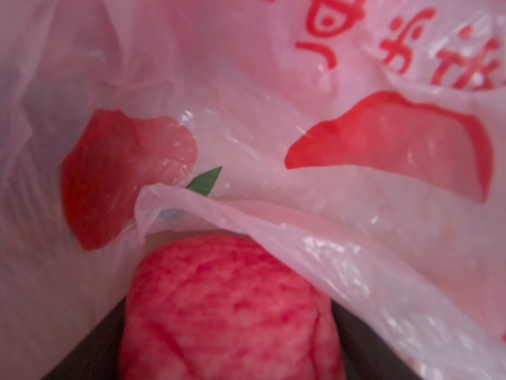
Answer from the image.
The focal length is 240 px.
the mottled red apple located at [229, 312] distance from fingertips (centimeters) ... 3
